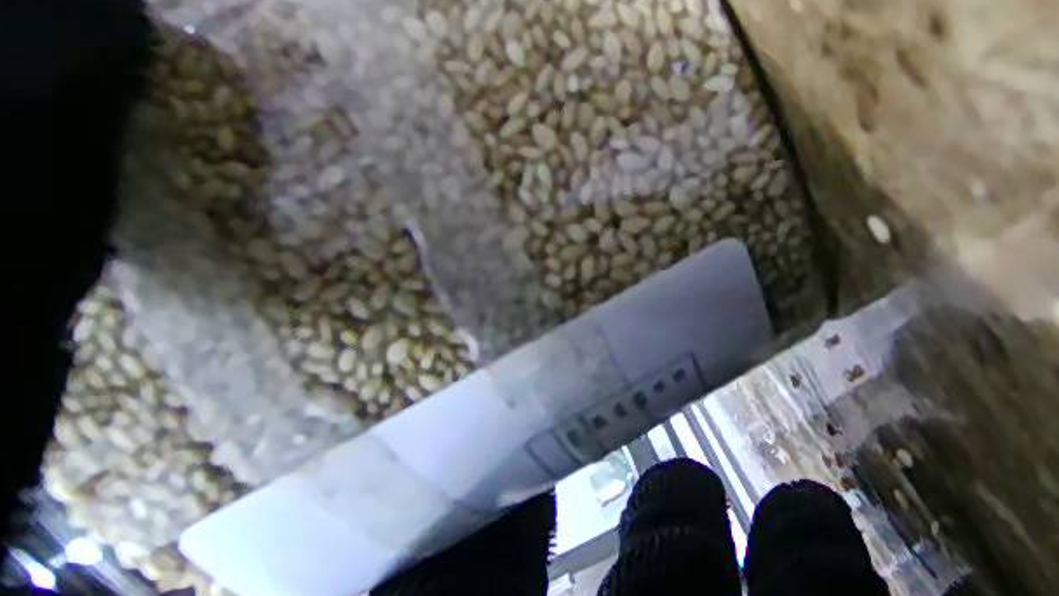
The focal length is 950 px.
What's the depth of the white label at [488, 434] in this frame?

9.0 cm.

